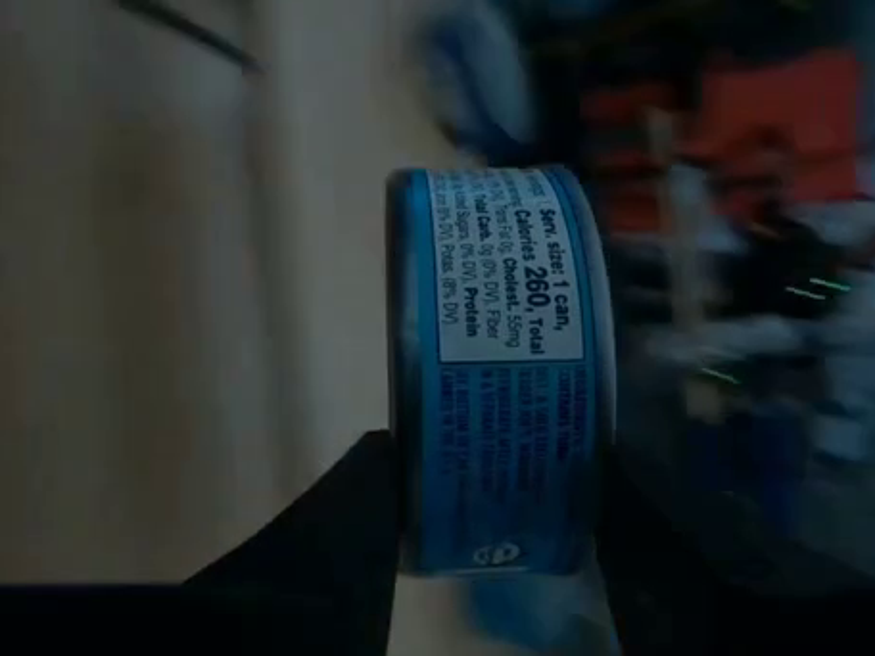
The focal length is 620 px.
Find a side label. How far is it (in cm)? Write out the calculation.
Location: (494, 518)
Edges: (503, 169), (509, 568)
Size in pixels = √((509 − 503)² + (568 − 169)²) = 399 px
Physical size ≈ 6.8 cm
Depth = focal length × physical size ÷ size in pixels = 620 × 6.8 ÷ 399 = 10.6 cm
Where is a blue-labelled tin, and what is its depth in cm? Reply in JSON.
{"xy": [494, 365], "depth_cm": 9.3}
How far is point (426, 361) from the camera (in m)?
0.093
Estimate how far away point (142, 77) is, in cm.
35.4
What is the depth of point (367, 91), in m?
0.567
